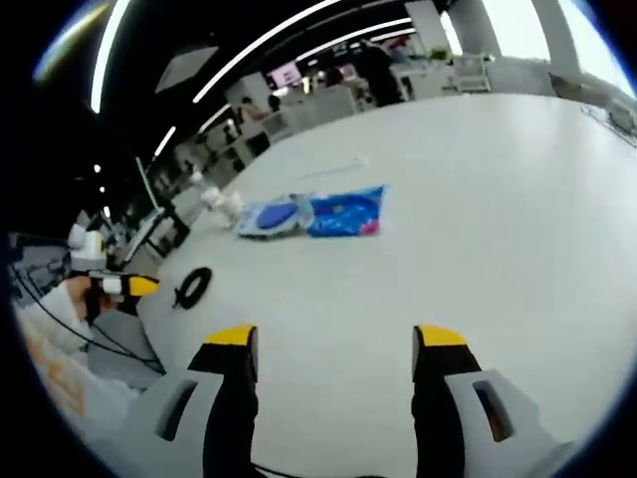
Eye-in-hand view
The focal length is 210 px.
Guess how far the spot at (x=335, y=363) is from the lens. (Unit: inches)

7.2

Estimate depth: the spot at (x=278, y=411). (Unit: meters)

0.157

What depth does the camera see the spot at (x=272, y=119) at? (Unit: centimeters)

255.6

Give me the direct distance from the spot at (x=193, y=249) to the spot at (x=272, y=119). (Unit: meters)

2.604

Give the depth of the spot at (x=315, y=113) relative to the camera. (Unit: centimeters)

108.8

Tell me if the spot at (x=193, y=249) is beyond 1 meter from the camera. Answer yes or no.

No.

